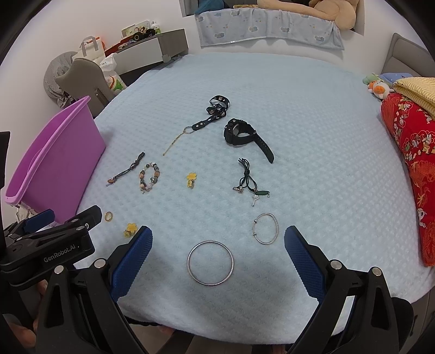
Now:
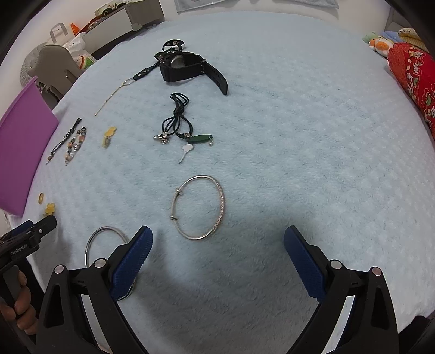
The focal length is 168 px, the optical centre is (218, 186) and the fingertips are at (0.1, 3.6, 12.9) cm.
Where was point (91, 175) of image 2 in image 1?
[181, 207]
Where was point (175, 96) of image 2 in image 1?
[242, 161]
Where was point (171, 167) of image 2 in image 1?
[248, 208]
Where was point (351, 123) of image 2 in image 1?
[340, 181]
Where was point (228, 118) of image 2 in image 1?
[275, 180]
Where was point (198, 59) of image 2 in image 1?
[249, 128]
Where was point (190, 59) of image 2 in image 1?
[243, 126]
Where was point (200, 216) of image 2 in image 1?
[267, 233]
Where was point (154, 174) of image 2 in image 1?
[238, 211]
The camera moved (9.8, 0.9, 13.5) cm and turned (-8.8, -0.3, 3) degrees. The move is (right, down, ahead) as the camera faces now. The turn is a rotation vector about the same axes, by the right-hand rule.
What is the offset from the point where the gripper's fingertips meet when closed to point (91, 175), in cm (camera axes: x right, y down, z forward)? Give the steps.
In image 1: (181, 207)
Lens distortion: too large to triangulate
Estimated depth ≈ 16.6 cm
Right of the camera ≈ -16.0 cm
Down from the camera ≈ -1.4 cm
From the fingertips = (right, down, depth) - fingertips = (-16.0, -1.4, 16.6) - (0.1, 3.6, 12.9) = (-16.1, -5.0, 3.7) cm
Would closing now pinch that exact spot? no
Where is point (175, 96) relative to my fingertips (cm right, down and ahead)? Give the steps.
In image 1: (242, 161)
Lens distortion: too large to triangulate
Estimated depth ≈ 18.5 cm
Right of the camera ≈ -5.4 cm
Down from the camera ≈ -11.4 cm
From the fingertips = (right, down, depth) - fingertips = (-5.4, -11.4, 18.5) - (0.1, 3.6, 12.9) = (-5.5, -15.0, 5.6) cm
Would closing now pinch that exact spot? no
